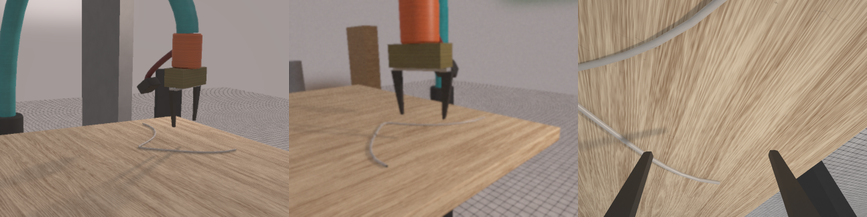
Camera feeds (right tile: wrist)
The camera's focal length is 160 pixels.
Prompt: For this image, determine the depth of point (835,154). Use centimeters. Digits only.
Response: 152.2

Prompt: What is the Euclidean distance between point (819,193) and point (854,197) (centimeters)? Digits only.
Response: 137.1

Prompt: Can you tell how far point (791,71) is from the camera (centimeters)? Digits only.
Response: 12.6

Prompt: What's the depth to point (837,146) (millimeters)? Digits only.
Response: 193

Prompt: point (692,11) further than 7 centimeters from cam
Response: Yes.

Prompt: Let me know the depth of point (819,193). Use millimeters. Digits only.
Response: 1314

